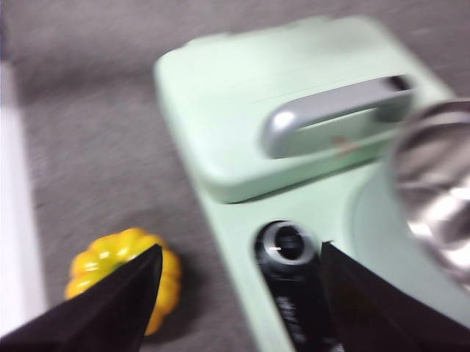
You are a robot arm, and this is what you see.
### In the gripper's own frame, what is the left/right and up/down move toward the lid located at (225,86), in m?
left: 0.014 m / up: 0.039 m

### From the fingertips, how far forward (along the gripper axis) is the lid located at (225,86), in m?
roughly 0.201 m

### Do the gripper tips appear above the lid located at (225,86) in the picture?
no

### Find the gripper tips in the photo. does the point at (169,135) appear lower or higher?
higher

